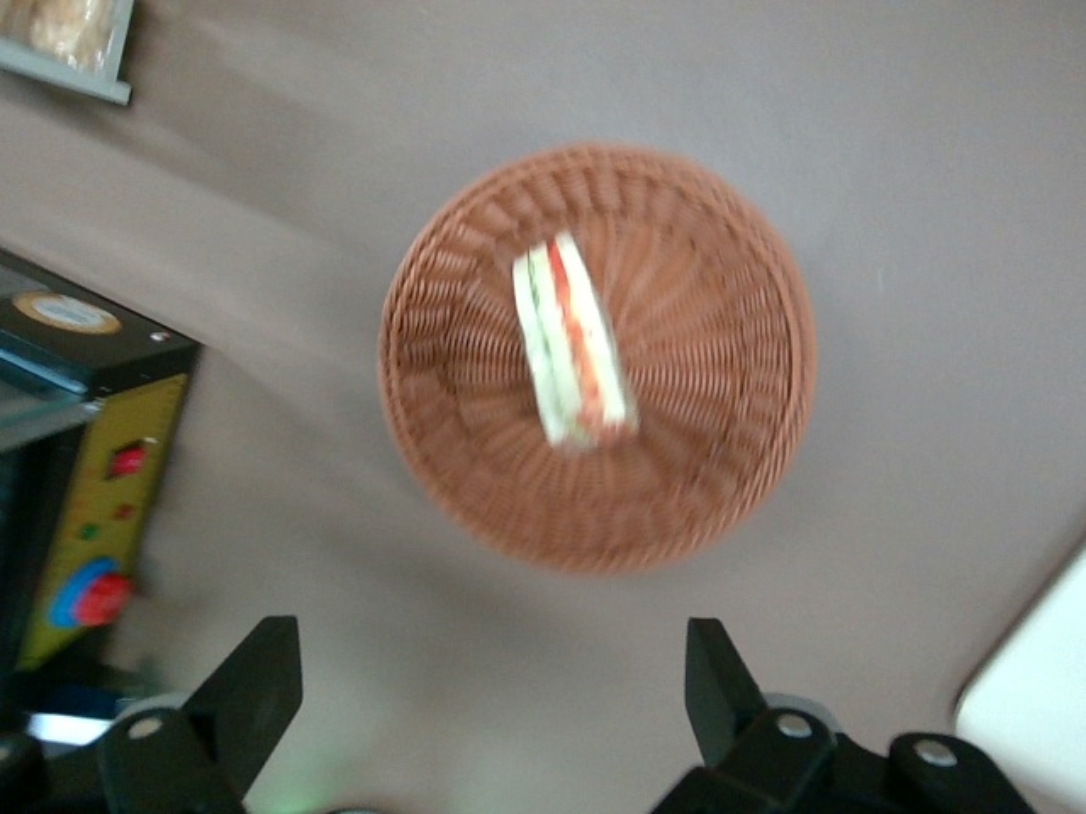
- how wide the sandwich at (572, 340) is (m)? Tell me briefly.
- Looks like 0.053 meters.
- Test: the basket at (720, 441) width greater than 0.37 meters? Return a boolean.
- false
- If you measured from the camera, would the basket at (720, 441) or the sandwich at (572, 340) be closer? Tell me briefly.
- The sandwich, I think.
